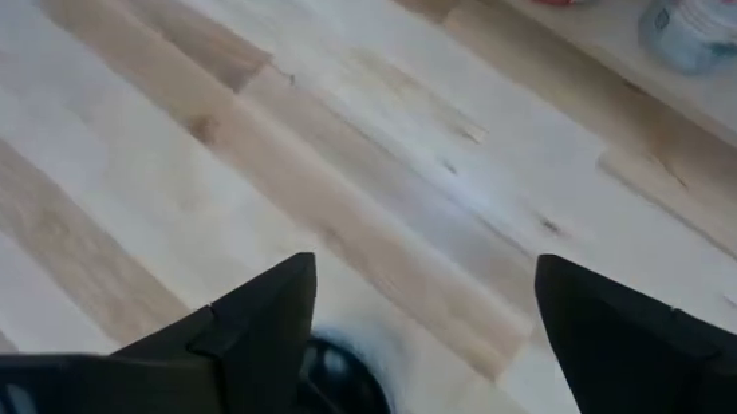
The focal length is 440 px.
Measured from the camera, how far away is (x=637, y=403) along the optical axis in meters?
0.07

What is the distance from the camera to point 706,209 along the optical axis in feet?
0.90

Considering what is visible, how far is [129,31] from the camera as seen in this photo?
0.34 meters

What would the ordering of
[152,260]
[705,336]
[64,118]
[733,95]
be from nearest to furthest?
[705,336], [733,95], [152,260], [64,118]

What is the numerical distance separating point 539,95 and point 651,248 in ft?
0.41

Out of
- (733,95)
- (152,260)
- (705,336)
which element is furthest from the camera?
(152,260)

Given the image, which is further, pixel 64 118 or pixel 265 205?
pixel 64 118

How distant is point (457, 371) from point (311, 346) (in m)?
0.09

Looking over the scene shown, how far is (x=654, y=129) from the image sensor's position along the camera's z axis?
0.946 feet

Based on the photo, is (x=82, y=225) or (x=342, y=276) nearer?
(x=342, y=276)

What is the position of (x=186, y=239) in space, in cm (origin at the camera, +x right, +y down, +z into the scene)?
(-12.4, 2.2, 30.4)

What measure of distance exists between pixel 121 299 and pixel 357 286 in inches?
6.31

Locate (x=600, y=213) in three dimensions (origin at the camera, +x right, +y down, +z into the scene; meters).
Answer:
(0.154, 0.004, 0.280)

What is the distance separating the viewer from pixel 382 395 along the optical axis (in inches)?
10.50

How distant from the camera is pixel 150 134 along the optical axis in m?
0.32

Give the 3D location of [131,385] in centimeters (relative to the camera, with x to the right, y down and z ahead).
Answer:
(-2.3, 1.7, 4.3)

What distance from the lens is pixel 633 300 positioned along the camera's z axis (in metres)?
0.08

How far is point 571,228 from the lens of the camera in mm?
280

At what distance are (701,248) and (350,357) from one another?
0.23 metres

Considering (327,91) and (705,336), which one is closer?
(705,336)

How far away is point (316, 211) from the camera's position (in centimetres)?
29.9

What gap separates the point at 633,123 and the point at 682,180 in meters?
0.05

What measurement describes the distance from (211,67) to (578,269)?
1.027 feet
